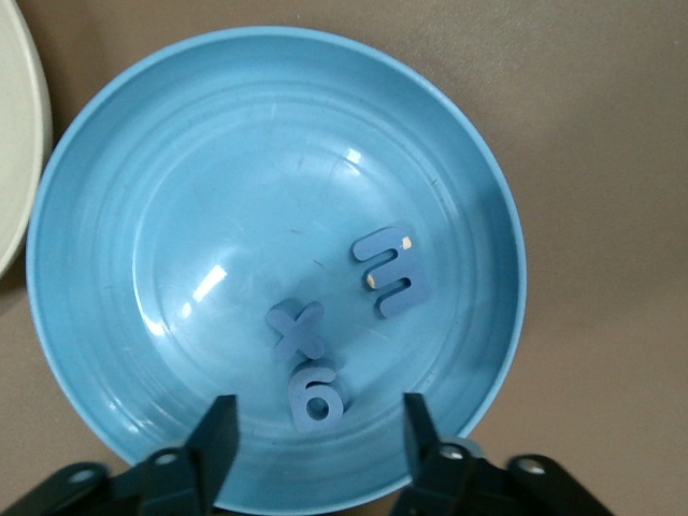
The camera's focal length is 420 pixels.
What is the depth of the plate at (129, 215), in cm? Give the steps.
Real size ≈ 19.5 cm
Edge pixels: (52, 158), (503, 380)
Size in pixels = √((503 - 52)² + (380 - 158)²) = 503 px
Depth = focal length · real size / size in pixels = 420 · 19.5 / 503 = 16.3 cm
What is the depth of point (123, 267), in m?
0.185
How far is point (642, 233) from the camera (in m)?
0.184
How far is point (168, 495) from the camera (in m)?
0.091
